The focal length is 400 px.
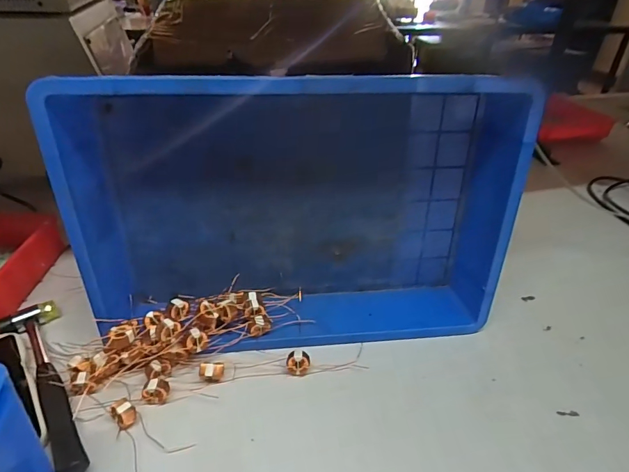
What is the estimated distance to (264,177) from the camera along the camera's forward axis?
438 mm

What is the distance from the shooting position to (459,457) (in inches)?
14.37

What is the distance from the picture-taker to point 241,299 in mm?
487

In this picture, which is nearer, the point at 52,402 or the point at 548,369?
the point at 52,402

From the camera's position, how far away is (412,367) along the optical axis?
1.430 feet

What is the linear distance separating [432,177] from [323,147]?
0.426 feet

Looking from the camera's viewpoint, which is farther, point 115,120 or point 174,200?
point 174,200

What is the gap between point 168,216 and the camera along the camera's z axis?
450 mm

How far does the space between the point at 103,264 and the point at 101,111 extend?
0.506 ft

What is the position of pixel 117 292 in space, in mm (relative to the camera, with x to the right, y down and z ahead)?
(-222, 63, 450)

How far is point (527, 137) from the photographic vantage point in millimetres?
364

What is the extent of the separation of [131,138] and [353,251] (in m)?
0.28

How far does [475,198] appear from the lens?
447mm

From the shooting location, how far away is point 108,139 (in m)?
0.41

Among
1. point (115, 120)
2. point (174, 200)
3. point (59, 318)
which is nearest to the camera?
point (115, 120)

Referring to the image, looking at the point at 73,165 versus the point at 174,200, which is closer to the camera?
the point at 73,165

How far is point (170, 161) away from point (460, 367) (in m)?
0.38

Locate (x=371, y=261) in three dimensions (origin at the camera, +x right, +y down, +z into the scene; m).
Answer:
(0.072, 0.032, 0.506)

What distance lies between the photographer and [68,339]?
48.3cm

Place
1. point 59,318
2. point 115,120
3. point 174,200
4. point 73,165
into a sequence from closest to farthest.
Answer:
1. point 73,165
2. point 115,120
3. point 174,200
4. point 59,318

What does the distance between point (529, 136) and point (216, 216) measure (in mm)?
328

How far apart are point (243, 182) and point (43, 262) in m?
0.32

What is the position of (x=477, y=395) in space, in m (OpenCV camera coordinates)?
(0.164, 0.160, 0.401)
